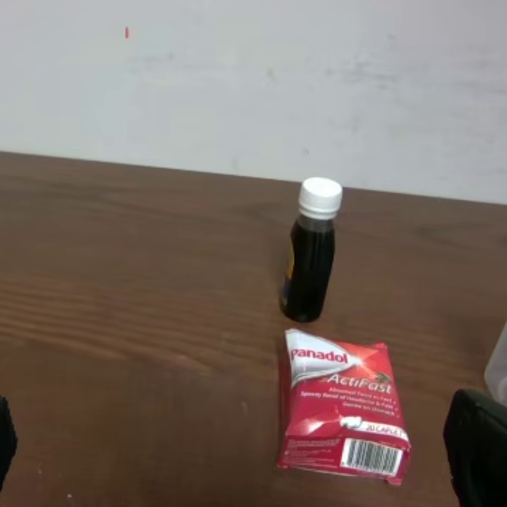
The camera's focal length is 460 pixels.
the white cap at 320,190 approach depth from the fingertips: 23.6cm.
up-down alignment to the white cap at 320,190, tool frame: 2.8cm down.
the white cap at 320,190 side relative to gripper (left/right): Right.
